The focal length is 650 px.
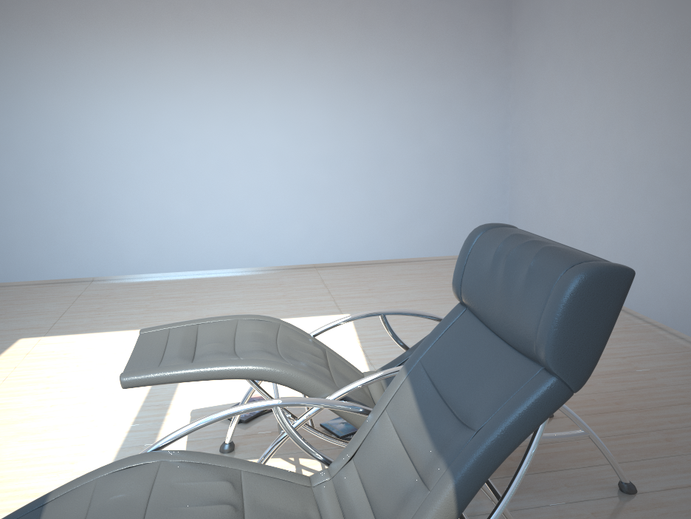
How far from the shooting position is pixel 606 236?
564 centimetres

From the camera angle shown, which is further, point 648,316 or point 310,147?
point 310,147

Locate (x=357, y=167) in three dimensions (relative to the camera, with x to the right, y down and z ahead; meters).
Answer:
(0.14, -1.02, 7.26)

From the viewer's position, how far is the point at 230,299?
613cm

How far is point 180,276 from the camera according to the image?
711 centimetres

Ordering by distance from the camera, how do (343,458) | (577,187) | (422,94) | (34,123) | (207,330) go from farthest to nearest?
(422,94) > (34,123) > (577,187) > (207,330) > (343,458)

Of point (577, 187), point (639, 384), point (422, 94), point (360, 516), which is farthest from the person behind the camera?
point (422, 94)

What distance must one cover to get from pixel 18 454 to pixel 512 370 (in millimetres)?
2694

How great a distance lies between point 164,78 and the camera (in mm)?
6741

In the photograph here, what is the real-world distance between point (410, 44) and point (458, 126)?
1048 mm

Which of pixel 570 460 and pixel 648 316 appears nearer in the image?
pixel 570 460

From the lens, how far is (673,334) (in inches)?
190

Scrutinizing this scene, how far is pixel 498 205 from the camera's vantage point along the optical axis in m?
7.63

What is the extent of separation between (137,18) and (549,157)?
4.38 m

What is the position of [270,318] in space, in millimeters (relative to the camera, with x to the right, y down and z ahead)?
(-356, 279, 3127)

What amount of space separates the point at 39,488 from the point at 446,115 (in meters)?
5.65

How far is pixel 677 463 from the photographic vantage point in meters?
3.06

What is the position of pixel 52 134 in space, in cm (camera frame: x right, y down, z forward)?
(-296, -127, 667)

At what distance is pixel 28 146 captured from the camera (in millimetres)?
6655

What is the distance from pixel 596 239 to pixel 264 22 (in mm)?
3967

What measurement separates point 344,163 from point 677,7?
3.63 meters

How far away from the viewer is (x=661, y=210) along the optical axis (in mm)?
4879

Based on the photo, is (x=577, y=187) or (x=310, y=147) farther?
(x=310, y=147)
